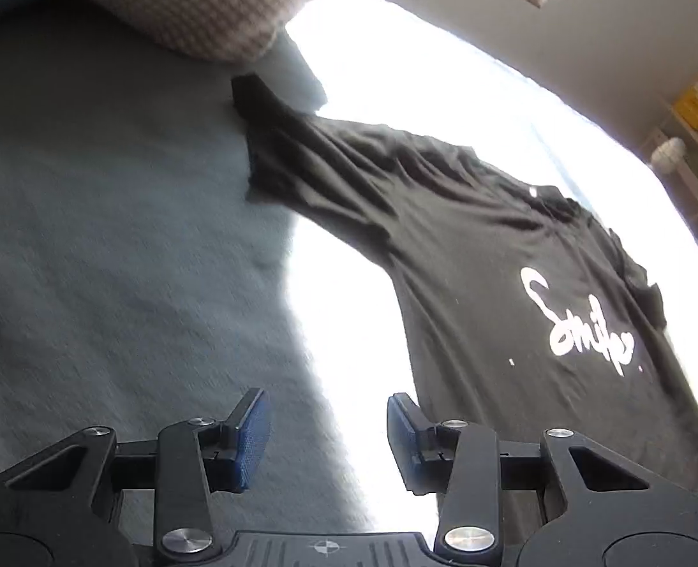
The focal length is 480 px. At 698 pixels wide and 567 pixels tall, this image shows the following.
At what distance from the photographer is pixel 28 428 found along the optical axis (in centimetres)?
19.4

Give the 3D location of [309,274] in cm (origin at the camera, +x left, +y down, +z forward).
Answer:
(2.8, -0.6, 34.1)

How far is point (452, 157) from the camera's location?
1.721ft

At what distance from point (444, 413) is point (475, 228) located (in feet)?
0.708

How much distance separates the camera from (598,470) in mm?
81

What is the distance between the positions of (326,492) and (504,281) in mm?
271

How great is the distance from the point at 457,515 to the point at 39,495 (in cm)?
6.8

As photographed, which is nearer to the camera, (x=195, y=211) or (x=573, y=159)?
(x=195, y=211)

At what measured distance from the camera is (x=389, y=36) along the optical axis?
0.760 metres

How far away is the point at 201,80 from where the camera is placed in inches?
17.03

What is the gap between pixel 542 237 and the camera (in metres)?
0.530

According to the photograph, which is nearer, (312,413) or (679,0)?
(312,413)

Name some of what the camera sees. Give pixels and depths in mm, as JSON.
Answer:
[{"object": "grey bedsheet", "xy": [8, 254], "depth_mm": 239}]

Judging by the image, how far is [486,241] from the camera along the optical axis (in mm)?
458

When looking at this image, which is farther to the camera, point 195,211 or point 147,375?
point 195,211

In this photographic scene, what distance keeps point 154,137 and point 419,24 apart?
2.492ft

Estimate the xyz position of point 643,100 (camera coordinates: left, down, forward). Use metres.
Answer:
(-1.217, -0.752, 1.597)

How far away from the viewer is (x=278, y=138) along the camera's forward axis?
0.405m
